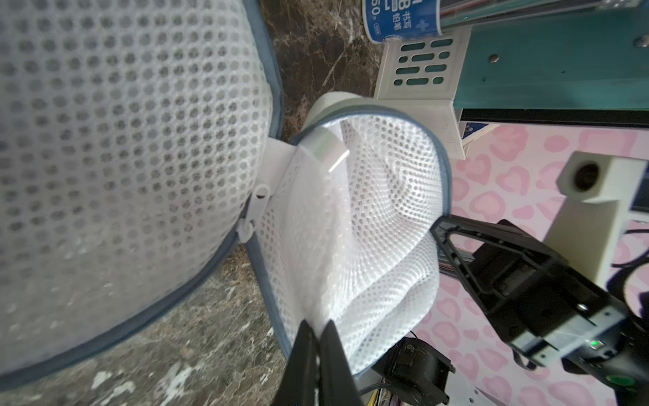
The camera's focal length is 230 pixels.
From where the picture was taken, the surface at (x=221, y=377) is about 18.5 cm away.
The z-distance from the camera to the surface at (x=373, y=172) is 14.5 cm.
From the lens, the surface at (x=512, y=297) is about 17.2 cm away.
The distance separating the surface at (x=373, y=172) and the surface at (x=221, y=377) is roughly 19.4 cm.
From where the picture was taken, the surface at (x=109, y=56) is about 7.2 cm away.
In this photo, of the surface at (x=234, y=344) and the surface at (x=396, y=71), the more distant one is the surface at (x=396, y=71).
